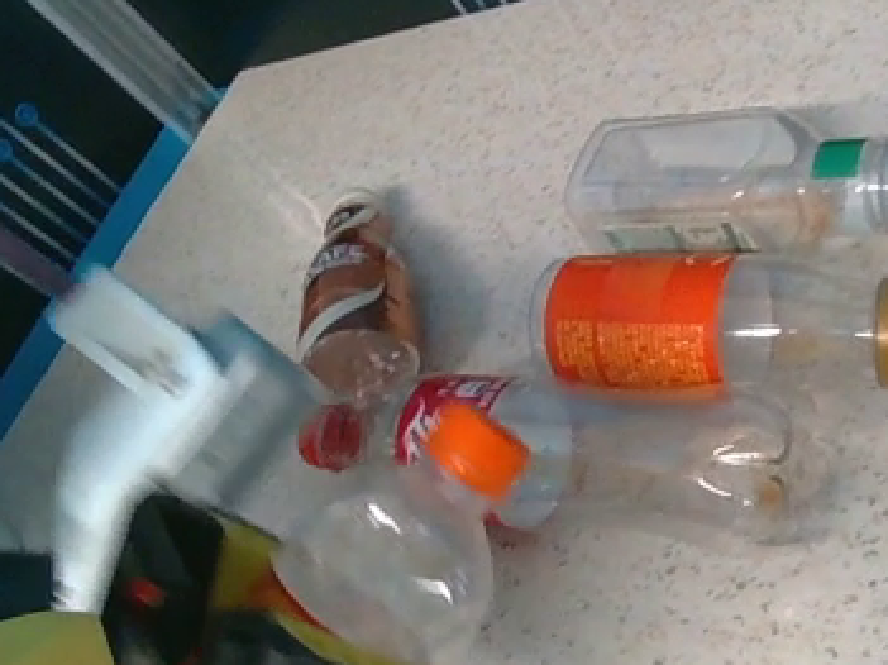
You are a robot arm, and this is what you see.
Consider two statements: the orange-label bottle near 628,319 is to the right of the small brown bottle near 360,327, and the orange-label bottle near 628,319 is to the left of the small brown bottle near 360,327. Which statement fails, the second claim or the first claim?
the second claim

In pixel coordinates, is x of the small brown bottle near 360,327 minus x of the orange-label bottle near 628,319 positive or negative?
negative

